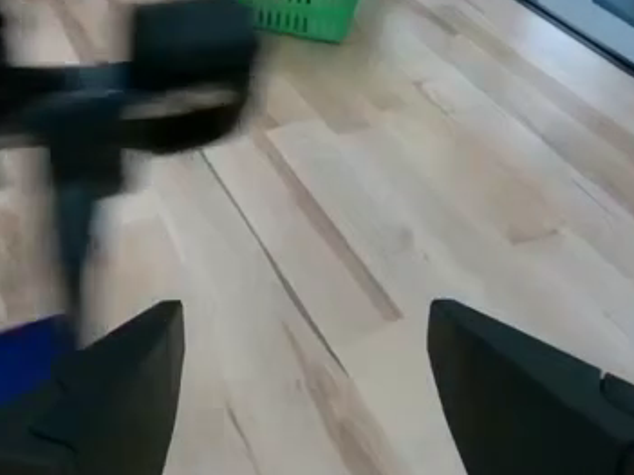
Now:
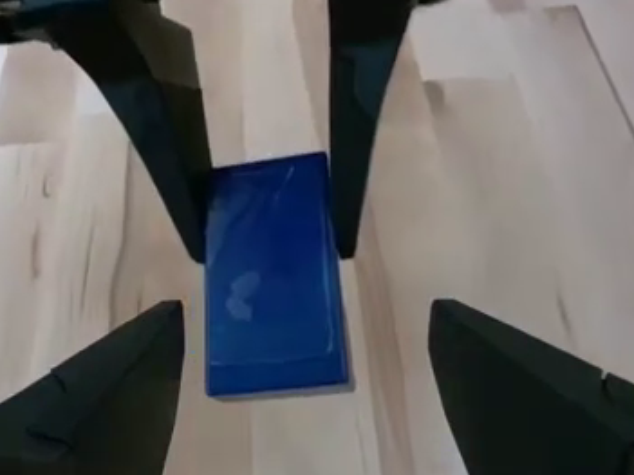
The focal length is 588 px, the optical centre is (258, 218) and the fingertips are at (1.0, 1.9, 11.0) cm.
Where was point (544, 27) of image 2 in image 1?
[177, 168]
